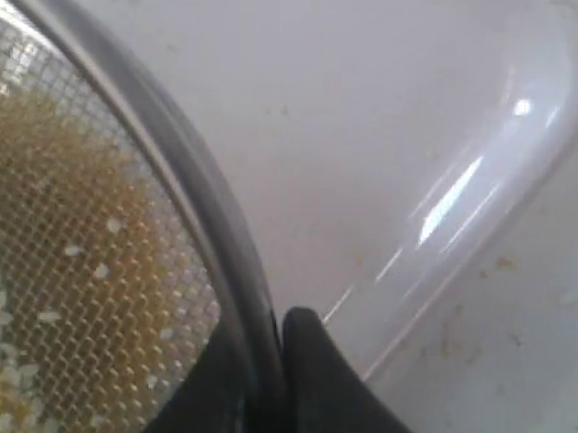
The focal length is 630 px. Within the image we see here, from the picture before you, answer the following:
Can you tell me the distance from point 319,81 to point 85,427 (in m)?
0.100

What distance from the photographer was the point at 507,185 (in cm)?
17.0

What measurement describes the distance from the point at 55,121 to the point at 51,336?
0.047 metres

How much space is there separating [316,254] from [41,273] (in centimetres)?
7.1

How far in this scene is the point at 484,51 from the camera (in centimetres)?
16.4

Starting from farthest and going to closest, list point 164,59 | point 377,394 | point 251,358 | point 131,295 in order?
point 377,394
point 164,59
point 131,295
point 251,358

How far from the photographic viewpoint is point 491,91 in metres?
0.166

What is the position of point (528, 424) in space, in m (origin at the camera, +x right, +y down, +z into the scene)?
(0.067, 0.058, 0.184)

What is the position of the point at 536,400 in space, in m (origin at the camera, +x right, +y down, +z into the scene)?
(0.069, 0.051, 0.183)

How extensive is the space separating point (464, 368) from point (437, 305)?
0.020 metres

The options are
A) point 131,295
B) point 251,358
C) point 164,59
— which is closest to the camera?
point 251,358

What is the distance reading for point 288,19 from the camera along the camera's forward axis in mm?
163

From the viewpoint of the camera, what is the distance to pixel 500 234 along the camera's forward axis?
17.4 centimetres

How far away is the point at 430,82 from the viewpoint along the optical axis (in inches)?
6.51

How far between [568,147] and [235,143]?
8.7 centimetres

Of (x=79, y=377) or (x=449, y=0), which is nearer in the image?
(x=79, y=377)

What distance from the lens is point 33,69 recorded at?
13.1 cm

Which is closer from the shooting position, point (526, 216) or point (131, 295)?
point (131, 295)

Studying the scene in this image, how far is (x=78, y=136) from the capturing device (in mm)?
132

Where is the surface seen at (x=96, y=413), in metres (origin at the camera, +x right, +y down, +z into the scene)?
(-0.042, 0.043, 0.137)

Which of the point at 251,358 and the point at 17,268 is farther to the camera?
the point at 17,268

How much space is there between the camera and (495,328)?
179 mm
